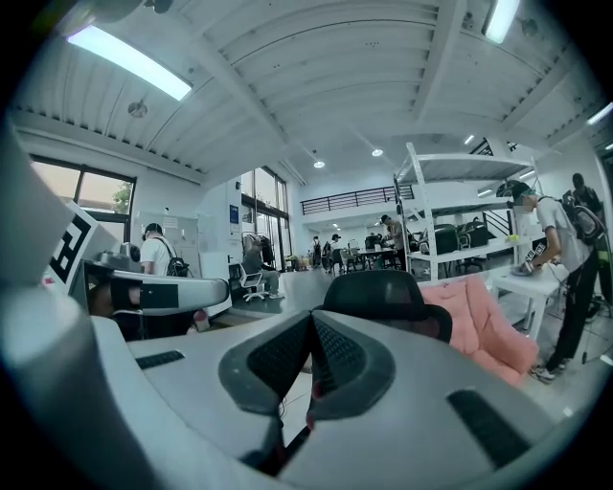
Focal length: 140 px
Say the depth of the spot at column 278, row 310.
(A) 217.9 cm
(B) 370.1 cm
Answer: A
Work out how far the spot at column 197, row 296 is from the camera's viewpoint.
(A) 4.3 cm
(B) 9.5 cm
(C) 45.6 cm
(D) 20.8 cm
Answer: B
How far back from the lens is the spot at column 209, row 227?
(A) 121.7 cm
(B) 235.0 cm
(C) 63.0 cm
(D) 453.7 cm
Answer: B
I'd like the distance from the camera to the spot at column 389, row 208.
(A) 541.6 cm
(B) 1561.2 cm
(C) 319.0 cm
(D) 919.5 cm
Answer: A
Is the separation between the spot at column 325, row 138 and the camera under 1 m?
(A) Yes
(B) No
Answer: B
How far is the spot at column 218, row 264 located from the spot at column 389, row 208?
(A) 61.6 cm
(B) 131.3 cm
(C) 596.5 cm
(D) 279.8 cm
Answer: C
